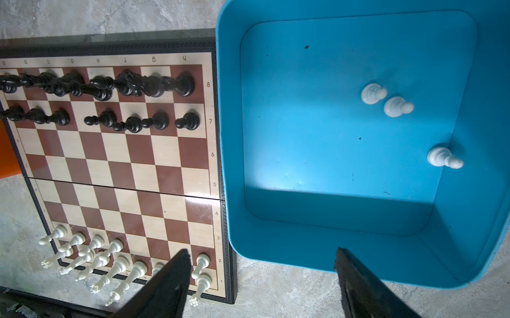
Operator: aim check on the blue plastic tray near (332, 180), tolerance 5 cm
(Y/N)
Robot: N
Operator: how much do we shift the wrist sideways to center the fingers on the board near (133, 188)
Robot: Left 14.9 cm
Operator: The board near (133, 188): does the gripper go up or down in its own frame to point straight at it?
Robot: Down
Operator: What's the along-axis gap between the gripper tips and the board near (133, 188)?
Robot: About 11.2 cm
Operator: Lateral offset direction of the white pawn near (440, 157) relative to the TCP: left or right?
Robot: Right
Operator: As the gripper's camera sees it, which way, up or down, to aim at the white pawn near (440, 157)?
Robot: Up
